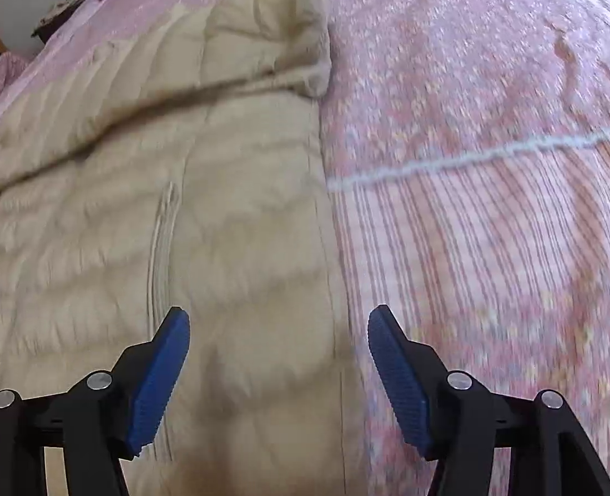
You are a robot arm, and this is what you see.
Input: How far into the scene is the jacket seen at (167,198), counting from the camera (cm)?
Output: The jacket seen at (167,198) sits about 20.6 cm away.
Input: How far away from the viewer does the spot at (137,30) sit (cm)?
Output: Roughly 51.6 cm.
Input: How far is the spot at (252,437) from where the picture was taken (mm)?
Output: Depth: 126 mm.
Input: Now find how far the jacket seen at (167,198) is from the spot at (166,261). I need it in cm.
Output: Around 4.9 cm.
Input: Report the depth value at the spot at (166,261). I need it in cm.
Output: Maybe 17.9 cm.
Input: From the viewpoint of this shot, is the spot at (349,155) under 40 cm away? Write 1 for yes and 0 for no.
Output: 1
